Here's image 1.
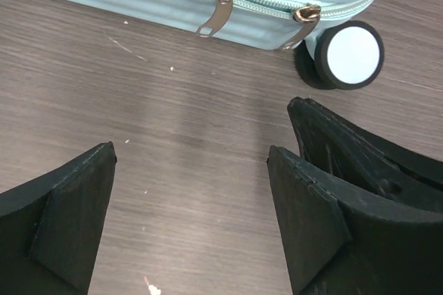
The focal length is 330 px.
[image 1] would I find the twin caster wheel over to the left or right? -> right
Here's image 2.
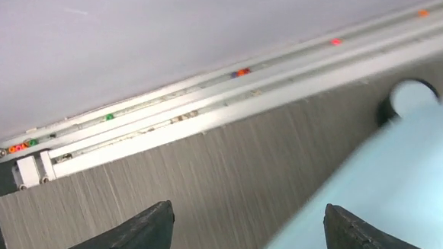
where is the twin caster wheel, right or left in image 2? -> right
